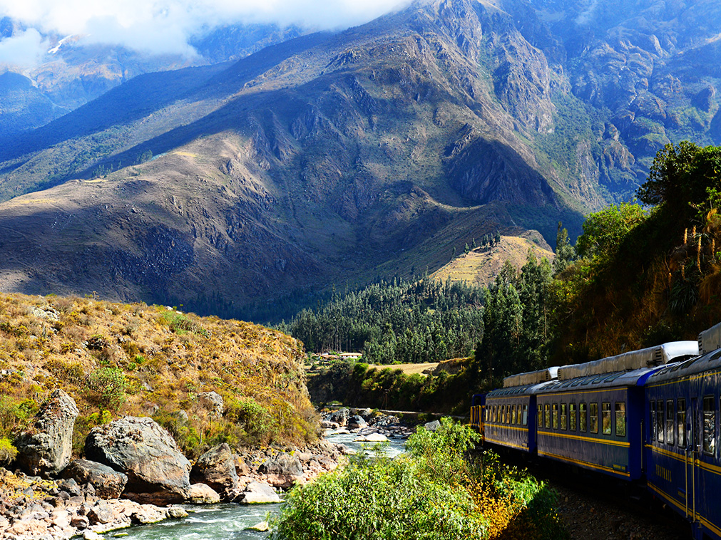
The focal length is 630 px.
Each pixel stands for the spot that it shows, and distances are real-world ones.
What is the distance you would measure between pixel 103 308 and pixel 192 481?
19808 mm

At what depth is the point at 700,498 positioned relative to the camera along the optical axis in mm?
11945

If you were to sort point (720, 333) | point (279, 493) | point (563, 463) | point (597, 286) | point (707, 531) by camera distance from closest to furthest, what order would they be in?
point (707, 531), point (720, 333), point (563, 463), point (279, 493), point (597, 286)

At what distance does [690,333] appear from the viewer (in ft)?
101

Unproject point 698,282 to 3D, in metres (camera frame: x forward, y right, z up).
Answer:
(32.69, 17.48, -0.65)

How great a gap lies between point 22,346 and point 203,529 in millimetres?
19436

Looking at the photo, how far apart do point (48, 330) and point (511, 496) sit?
118 feet

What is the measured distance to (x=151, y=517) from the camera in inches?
1230

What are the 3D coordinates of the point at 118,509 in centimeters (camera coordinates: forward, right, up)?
(3112, -1194, -1182)

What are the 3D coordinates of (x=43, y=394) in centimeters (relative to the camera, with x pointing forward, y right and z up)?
(3656, -1831, -720)

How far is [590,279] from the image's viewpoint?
5300 cm

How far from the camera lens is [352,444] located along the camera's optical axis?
241 ft

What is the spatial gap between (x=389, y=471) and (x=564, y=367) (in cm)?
1339

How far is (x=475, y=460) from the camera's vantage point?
28.4 m

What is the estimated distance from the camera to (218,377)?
172 ft

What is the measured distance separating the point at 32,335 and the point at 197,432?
12769 millimetres

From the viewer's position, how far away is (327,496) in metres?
15.7

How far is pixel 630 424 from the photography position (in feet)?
57.1

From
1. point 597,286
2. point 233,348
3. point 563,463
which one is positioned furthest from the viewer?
point 233,348

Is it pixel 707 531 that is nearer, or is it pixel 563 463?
pixel 707 531

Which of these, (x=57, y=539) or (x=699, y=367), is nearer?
(x=699, y=367)

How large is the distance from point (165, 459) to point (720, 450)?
31.4 meters

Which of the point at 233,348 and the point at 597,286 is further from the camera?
the point at 233,348
